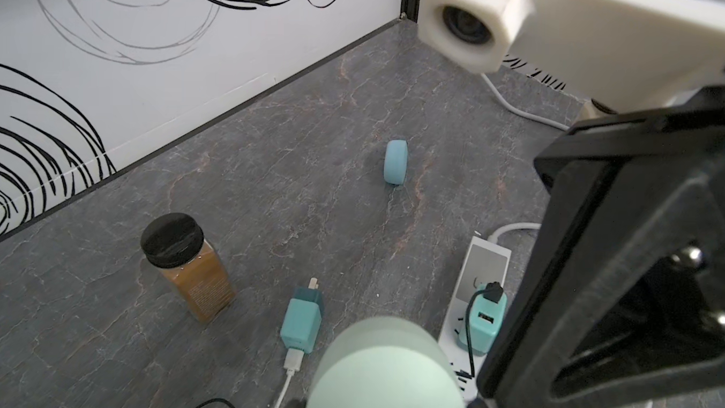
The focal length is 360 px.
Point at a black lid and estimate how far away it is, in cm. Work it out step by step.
Pixel: (171, 238)
Opposite edges: (160, 217), (184, 263)
Apparent size = √((184 - 160)² + (263 - 217)²) = 52 px
True size ≈ 4.2 cm
Distance from the camera = focal length × true size / apparent size = 360 × 4.2 / 52 = 29.1 cm
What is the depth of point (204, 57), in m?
0.510
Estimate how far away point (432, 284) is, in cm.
39.1
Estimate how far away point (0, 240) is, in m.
0.404
